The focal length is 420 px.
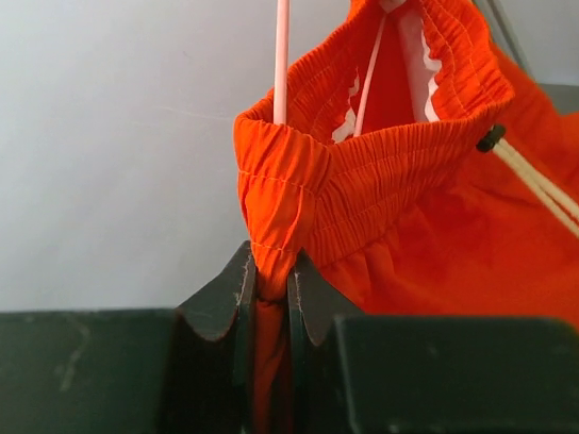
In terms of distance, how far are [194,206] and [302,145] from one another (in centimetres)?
50.2

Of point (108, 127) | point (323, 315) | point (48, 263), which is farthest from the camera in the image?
point (48, 263)

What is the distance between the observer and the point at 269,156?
0.381 ft

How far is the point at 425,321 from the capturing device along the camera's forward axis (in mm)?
34

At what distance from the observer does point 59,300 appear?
22.81 inches

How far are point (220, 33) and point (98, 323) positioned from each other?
21.95 inches

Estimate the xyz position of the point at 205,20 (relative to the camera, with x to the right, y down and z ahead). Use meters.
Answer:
(-0.106, -0.249, 0.517)

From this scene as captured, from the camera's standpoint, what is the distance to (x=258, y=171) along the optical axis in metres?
0.12

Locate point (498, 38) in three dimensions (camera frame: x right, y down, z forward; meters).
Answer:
(0.335, -0.286, 0.660)

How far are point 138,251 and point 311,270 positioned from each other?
53.1 centimetres

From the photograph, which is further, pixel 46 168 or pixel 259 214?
pixel 46 168

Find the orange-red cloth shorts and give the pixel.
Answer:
(408,216)

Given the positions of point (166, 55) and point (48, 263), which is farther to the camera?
point (48, 263)

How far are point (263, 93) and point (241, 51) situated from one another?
6.2 cm

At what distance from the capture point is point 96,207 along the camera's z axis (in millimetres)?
552

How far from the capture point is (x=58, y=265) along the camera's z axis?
562mm

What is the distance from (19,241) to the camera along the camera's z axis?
534 mm

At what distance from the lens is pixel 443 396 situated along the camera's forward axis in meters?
0.03
